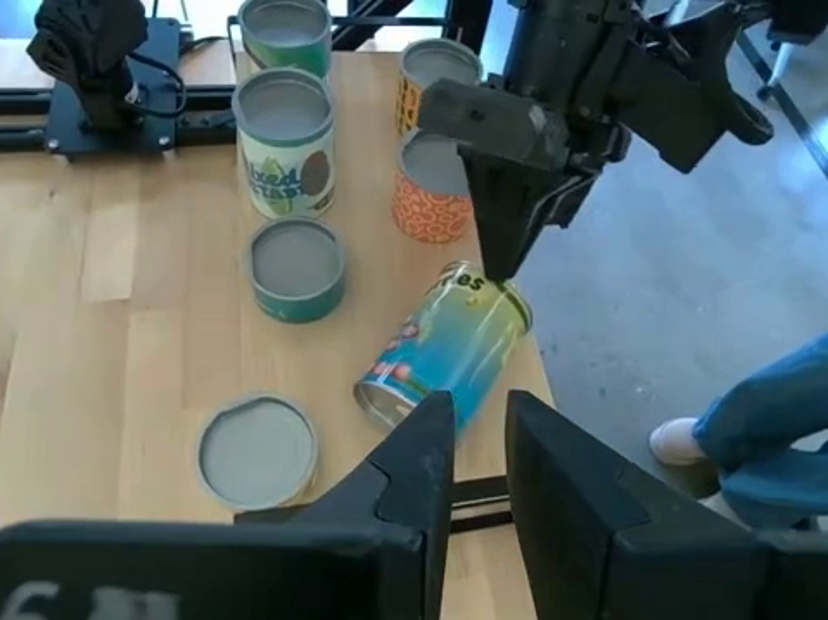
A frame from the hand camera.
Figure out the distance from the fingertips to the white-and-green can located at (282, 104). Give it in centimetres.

About 31.0 cm from the white-and-green can located at (282, 104).

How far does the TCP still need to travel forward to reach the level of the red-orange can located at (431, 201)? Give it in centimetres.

It's 29.1 cm.

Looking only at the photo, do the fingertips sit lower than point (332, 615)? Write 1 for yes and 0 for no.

0.

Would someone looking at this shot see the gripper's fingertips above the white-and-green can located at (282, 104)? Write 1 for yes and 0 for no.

0.

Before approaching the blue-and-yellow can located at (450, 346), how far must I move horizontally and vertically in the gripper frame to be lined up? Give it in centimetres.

The alignment correction needed for the blue-and-yellow can located at (450, 346) in the end effector's frame is 0.4 cm right and 6.7 cm down.

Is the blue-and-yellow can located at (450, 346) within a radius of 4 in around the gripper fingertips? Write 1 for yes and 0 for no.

0

